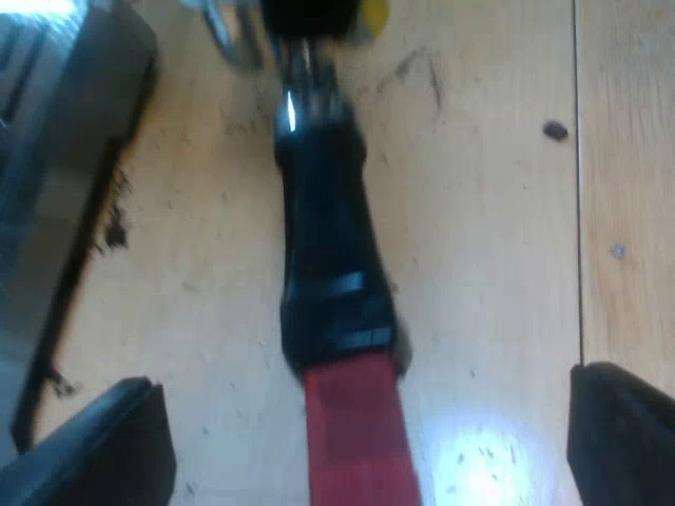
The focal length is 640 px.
Using depth, how far is the espresso machine @ (53, 137) from the wooden table @ (485, 211), in centimeters? A rough figure will do. Return JSON.
Answer: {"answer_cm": 20}
Using depth, how far is pixel (35, 150) from pixel (147, 104), in centimeters? A rough figure will do. Return JSON.
Answer: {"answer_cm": 9}
Using depth, how far is pixel (268, 173) from pixel (506, 118), in centimeters? A rough figure will do. Return JSON.
Answer: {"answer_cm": 13}
Using depth, how far is pixel (501, 474) from pixel (599, 263), in centimeters? A rough figure will do. Return JSON.
Answer: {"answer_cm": 10}
How far is pixel (268, 173) from where the picture was taken, in centimeters? A rough figure will do. Return JSON.
Answer: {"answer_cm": 33}
I'd like to know which is nearer the camera: the espresso machine @ (53, 137) or pixel (147, 104). Return JSON.
Answer: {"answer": "espresso machine @ (53, 137)"}
